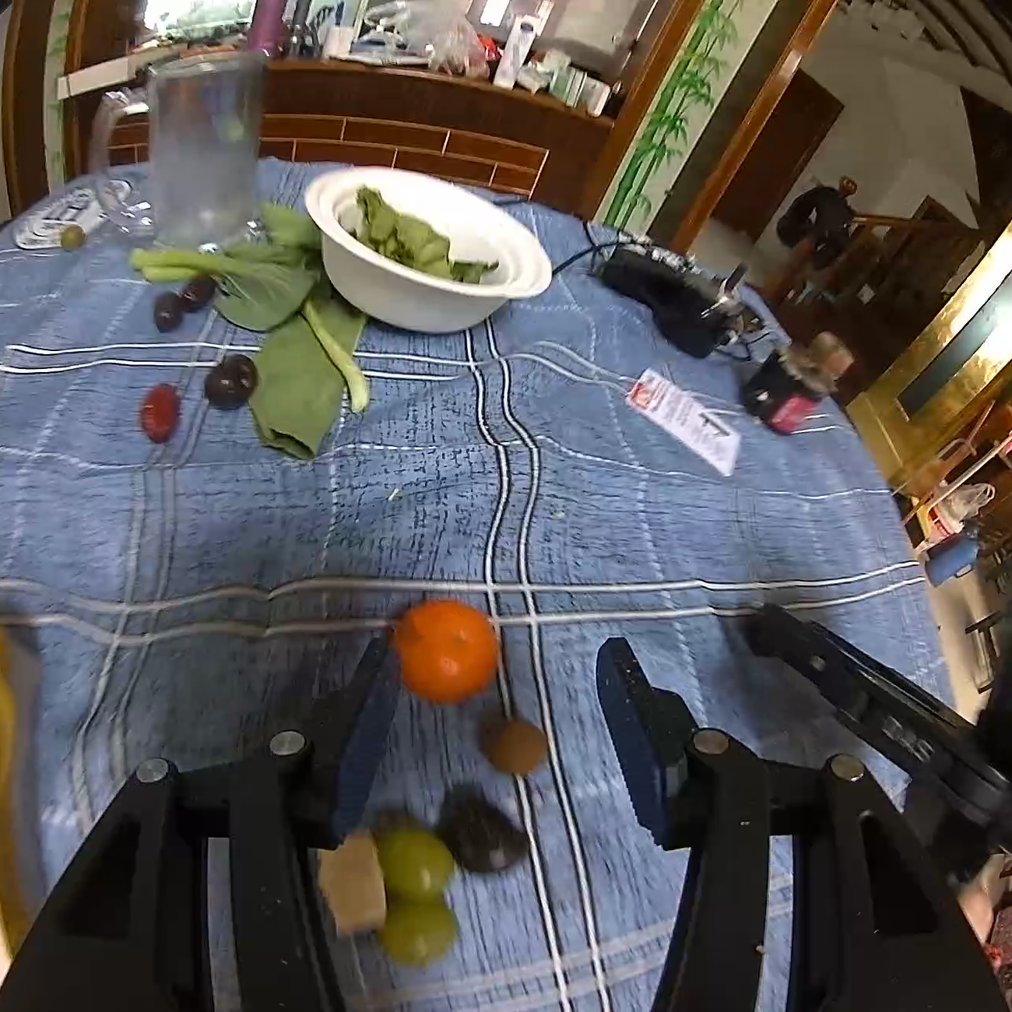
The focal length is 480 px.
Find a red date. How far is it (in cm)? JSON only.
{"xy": [160, 411], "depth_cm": 17.2}
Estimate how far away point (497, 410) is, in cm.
23.5
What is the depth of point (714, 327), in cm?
32.8
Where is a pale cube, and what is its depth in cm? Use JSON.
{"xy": [353, 880], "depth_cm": 10.3}
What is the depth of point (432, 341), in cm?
25.8
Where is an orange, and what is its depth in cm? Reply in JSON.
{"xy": [446, 651], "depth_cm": 14.6}
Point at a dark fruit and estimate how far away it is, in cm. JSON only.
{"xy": [483, 834], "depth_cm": 12.8}
